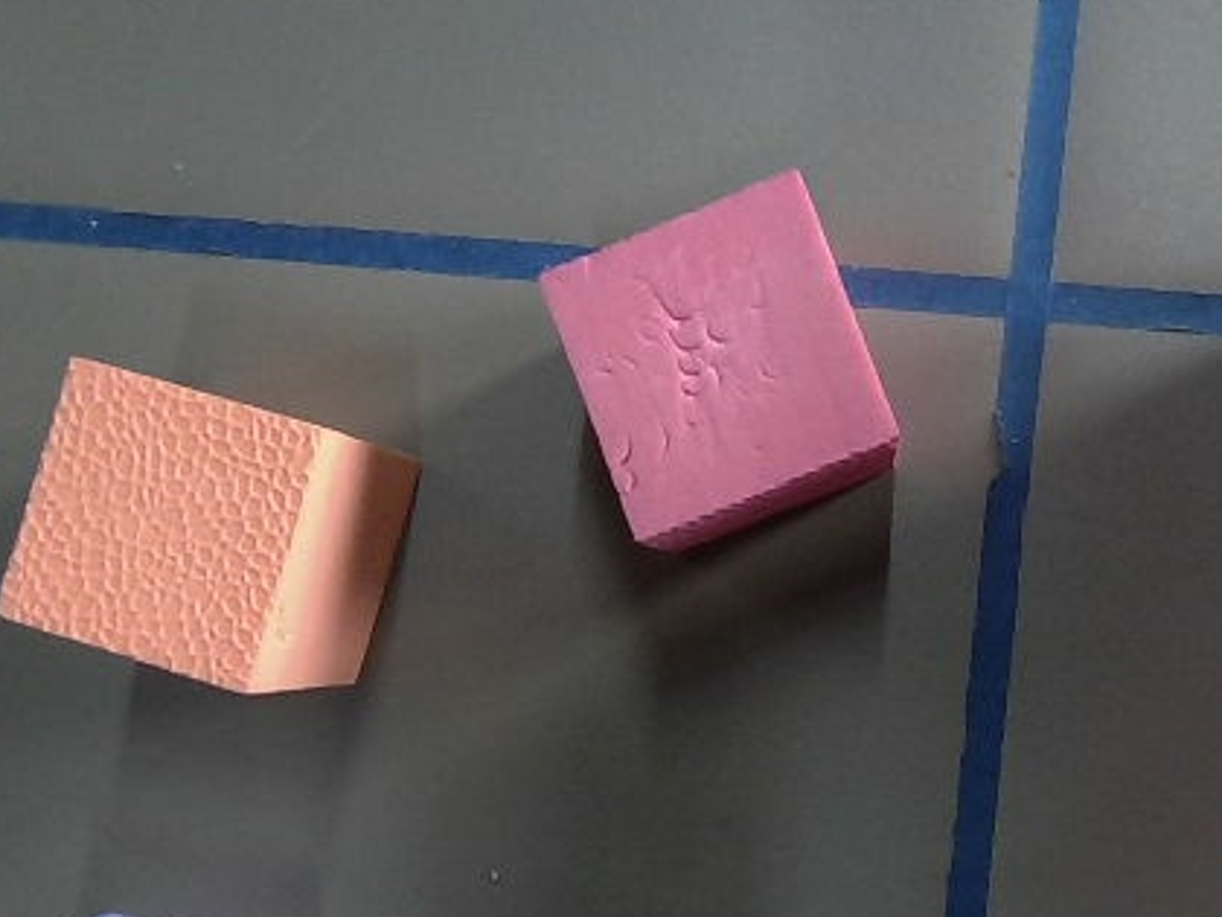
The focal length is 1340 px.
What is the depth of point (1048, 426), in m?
0.333
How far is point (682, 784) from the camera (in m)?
0.339
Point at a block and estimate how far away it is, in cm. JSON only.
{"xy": [734, 397], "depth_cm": 28.3}
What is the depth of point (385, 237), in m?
0.350
